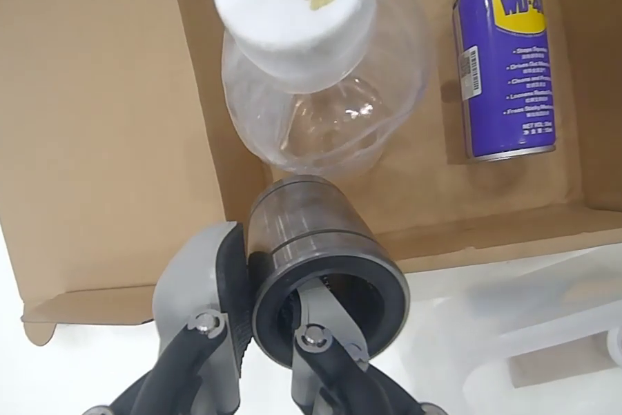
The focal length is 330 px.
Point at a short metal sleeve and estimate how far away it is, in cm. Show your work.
Location: (310, 237)
Edges: (249, 275), (392, 260)
Span in pixels = √((392 - 249)² + (275 - 260)²) = 144 px
Actual span ≈ 5.1 cm
Depth = focal length · actual span / span in pixels = 330 · 5.1 / 144 = 11.7 cm
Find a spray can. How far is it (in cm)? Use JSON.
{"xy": [506, 71], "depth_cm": 16.0}
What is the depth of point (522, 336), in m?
0.138
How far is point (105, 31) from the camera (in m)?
0.209
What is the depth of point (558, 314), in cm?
20.9
